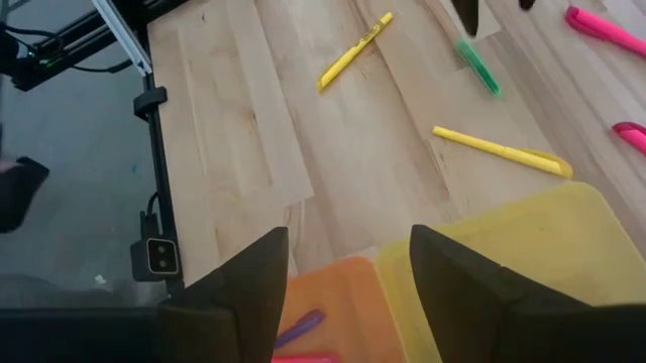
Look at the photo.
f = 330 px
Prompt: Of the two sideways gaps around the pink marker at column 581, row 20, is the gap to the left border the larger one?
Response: Yes

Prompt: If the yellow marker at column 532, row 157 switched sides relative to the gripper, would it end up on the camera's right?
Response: No

